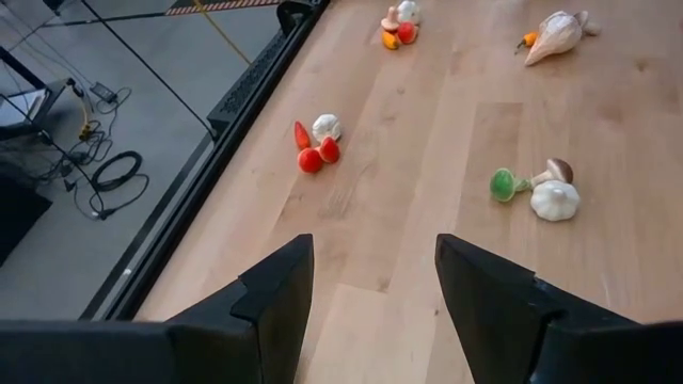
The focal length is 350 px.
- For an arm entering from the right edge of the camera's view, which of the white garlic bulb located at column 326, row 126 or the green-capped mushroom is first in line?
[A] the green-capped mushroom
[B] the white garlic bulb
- [A] the green-capped mushroom
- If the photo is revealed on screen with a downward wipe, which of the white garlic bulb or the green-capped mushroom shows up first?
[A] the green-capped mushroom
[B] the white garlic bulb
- [B] the white garlic bulb
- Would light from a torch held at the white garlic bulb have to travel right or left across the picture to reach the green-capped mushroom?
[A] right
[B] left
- [A] right
